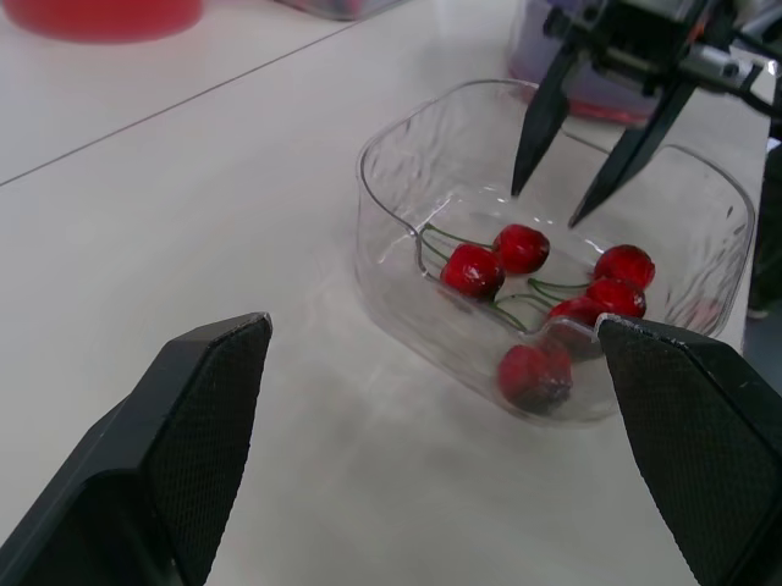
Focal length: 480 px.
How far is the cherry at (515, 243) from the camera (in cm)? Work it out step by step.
True size ≈ 2.9 cm
Opposite edges: (502, 230), (539, 267)
Size in the image = √((539 - 502)² + (267 - 230)²) = 52 px
Distance = focal length × true size / size in the image = 480 × 2.9 / 52 = 26.8 cm
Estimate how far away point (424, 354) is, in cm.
23.3
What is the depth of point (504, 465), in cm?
20.0
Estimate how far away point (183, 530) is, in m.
0.063
